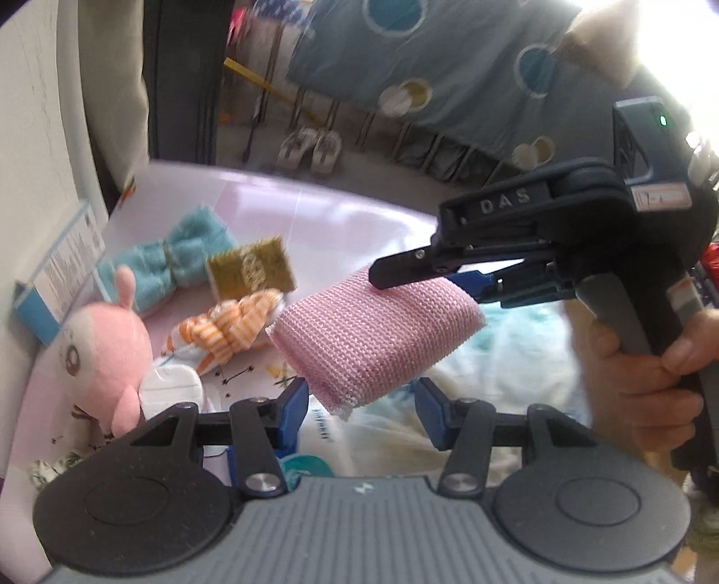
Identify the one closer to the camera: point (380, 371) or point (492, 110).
Point (380, 371).
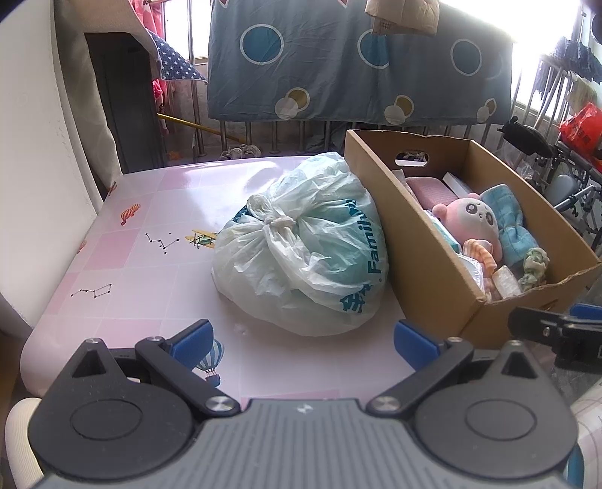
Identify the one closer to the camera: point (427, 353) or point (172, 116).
Point (427, 353).
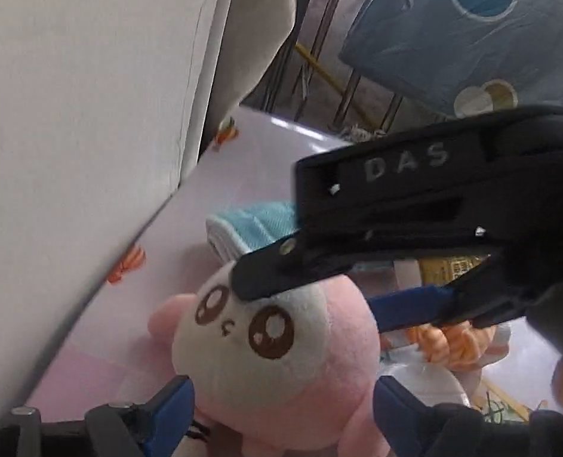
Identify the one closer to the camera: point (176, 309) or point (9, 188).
Point (9, 188).
